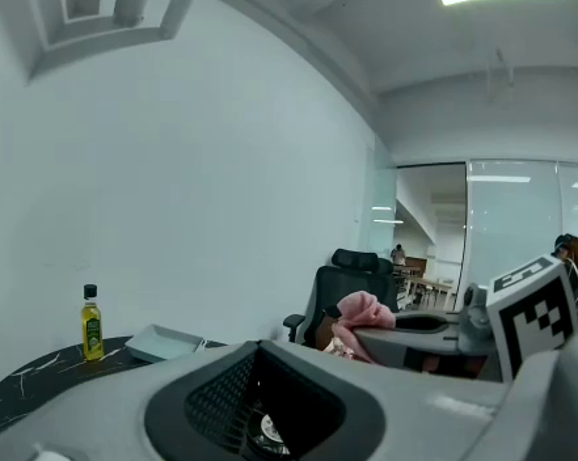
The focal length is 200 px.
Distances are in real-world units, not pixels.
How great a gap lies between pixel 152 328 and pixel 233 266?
20.14 inches

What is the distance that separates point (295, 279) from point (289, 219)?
16.52 inches

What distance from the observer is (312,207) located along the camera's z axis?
4.656 feet

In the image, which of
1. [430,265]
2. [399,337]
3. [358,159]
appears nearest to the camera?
[399,337]

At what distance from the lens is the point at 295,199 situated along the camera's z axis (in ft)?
4.233

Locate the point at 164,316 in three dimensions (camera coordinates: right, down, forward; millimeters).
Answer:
(-555, 387, 737)

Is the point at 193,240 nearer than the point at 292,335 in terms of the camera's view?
Yes

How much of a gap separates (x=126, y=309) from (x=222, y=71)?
1.265m

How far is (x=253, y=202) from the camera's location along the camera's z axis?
3.472 ft

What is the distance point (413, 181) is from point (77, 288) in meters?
4.752

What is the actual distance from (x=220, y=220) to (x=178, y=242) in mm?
230

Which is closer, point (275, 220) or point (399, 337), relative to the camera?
point (399, 337)

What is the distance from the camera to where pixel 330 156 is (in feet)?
5.139

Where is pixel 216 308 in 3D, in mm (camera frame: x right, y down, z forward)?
(-366, 403, 927)

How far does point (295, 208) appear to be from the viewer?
129.5cm

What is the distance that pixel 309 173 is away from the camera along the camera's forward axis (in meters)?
1.384

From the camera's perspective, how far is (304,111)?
4.379ft

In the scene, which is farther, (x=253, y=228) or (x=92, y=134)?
(x=253, y=228)

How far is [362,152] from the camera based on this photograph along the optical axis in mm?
1989

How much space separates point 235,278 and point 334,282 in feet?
2.639

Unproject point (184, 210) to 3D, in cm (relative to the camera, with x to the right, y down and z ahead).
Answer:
(-45.9, -9.5, 79.8)

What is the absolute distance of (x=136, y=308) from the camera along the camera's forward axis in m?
0.651

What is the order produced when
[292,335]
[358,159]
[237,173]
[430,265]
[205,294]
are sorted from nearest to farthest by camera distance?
[205,294] < [237,173] < [292,335] < [358,159] < [430,265]
